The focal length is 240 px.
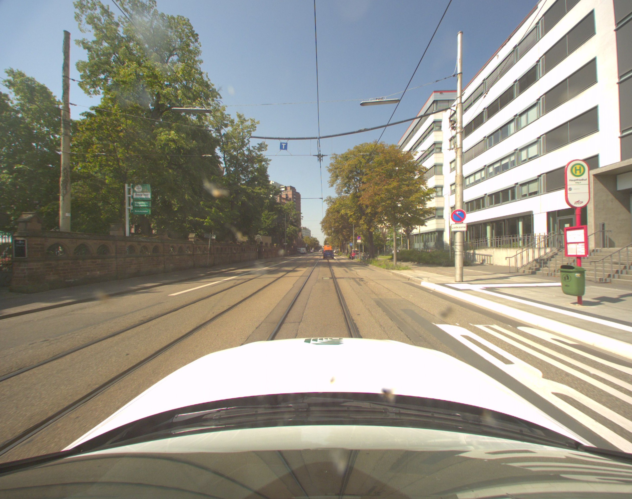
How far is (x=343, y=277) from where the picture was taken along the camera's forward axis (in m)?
12.8

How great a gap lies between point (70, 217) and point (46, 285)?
3395 mm

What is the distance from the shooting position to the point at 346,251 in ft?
188

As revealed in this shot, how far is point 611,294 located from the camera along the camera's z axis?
696cm

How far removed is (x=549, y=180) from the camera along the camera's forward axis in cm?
1826

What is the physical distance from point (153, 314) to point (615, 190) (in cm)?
2202

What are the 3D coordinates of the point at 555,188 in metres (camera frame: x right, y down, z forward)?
(17.69, -4.45, 17.80)

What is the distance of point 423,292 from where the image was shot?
8.74 m

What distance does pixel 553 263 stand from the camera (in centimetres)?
1216

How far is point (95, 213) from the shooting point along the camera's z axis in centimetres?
1373

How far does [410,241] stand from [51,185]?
49.5m

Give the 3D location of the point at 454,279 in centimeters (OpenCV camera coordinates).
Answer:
(616, 144, 1088)

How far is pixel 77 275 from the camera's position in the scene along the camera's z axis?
10.1 m

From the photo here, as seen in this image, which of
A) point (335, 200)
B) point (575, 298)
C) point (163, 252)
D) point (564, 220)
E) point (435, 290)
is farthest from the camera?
point (335, 200)

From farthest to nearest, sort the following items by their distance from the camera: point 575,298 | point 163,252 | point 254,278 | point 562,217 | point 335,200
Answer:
point 335,200 → point 562,217 → point 163,252 → point 254,278 → point 575,298

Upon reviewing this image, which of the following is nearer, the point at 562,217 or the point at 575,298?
the point at 575,298

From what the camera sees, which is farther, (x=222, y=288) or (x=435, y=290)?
(x=222, y=288)

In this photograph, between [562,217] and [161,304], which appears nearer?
[161,304]

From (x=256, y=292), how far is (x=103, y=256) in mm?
8468

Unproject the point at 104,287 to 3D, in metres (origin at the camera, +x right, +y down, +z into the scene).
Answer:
(-9.27, 1.67, 10.17)

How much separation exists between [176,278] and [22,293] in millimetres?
5764

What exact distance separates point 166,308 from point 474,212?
102 ft

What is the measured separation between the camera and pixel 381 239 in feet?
189
